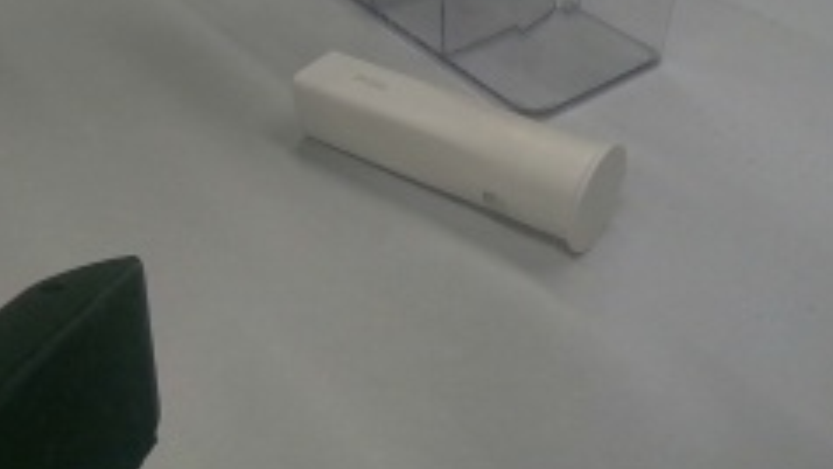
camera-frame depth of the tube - 7.1 in
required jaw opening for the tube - 0.9 in
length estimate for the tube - 3.5 in
